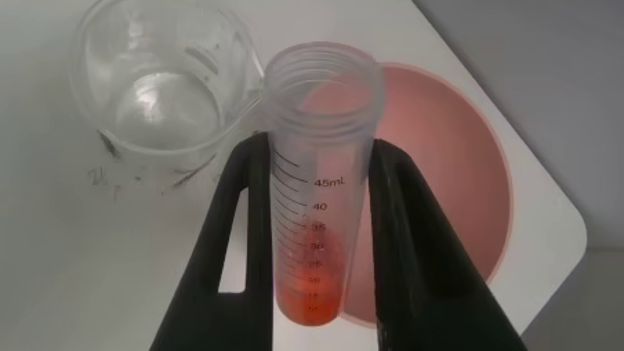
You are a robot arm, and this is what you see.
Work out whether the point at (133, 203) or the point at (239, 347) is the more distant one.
The point at (133, 203).
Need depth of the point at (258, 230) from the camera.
9.6 cm.
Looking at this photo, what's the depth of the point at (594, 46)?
28.3 cm.
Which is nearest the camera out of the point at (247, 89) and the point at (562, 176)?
The point at (247, 89).
